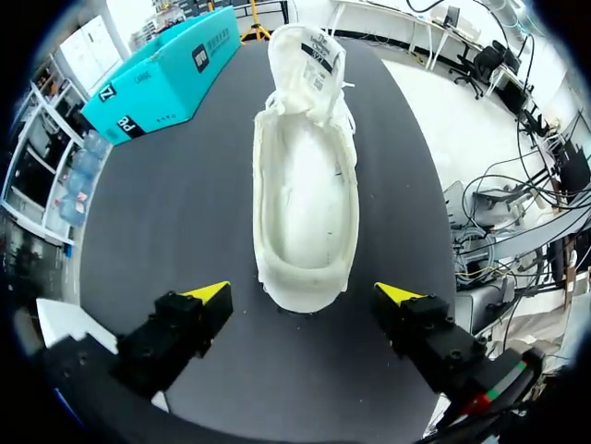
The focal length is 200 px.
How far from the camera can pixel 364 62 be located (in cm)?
35.0

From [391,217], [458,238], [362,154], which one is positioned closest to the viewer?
[391,217]

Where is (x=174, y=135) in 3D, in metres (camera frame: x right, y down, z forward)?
(-0.235, -0.147, 0.278)

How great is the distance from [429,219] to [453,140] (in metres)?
1.66

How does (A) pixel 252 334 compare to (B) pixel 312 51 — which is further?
(A) pixel 252 334

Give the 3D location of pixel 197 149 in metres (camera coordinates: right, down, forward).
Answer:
(-0.165, -0.104, 0.261)

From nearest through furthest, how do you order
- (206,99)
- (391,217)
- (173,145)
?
(391,217), (173,145), (206,99)

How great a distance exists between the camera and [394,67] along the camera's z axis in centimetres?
161.4

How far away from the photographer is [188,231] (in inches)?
8.53

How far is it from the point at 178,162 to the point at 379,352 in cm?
37.9

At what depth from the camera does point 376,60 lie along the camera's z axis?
35.8cm

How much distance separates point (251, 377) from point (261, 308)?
92 millimetres

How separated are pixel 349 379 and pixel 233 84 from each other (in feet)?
1.72

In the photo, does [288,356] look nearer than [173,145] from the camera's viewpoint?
Yes

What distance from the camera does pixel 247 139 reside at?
0.26m

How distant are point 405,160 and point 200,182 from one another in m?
0.29

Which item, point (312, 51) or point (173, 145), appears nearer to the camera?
point (312, 51)

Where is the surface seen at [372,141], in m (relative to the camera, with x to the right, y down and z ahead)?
(0.102, -0.108, 0.255)

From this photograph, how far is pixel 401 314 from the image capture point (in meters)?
0.07

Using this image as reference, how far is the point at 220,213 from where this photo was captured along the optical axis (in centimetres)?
22.4

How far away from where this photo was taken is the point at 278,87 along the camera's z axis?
0.451 ft

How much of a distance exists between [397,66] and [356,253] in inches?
102.66

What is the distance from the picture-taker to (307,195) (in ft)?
0.62
